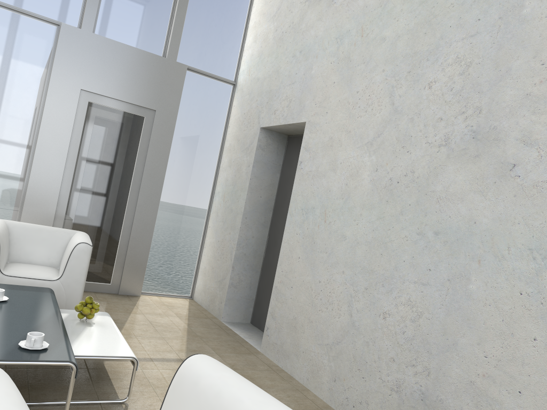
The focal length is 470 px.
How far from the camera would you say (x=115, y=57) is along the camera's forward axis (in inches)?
199

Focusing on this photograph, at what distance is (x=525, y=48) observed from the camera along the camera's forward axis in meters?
2.49

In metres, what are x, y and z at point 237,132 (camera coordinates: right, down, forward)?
(-0.42, -0.85, 5.54)

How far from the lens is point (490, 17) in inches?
107

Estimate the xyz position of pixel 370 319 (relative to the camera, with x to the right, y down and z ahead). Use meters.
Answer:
(0.64, 0.75, 3.11)

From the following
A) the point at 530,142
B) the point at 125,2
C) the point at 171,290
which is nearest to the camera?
the point at 530,142

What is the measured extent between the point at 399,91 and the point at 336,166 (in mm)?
767

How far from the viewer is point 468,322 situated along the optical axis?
2490 millimetres

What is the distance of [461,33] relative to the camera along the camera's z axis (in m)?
2.89

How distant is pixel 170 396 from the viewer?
161 centimetres

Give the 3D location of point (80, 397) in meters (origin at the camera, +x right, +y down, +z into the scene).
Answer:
(-1.09, 1.09, 2.69)

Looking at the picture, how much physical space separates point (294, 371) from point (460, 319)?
1.62m

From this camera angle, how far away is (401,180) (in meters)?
3.10

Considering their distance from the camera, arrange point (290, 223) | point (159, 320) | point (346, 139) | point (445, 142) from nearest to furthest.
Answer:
1. point (445, 142)
2. point (346, 139)
3. point (290, 223)
4. point (159, 320)

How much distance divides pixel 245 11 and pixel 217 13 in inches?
14.8

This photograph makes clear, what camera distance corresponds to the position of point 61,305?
3.81m

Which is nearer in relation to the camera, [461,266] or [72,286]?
[461,266]

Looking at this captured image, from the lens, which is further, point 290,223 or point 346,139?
point 290,223

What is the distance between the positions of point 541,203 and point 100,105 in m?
4.32

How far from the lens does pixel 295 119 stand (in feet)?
14.5

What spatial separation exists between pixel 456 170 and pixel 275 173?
2.66m

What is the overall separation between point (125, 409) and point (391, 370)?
1.57 metres

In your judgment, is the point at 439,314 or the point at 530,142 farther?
the point at 439,314
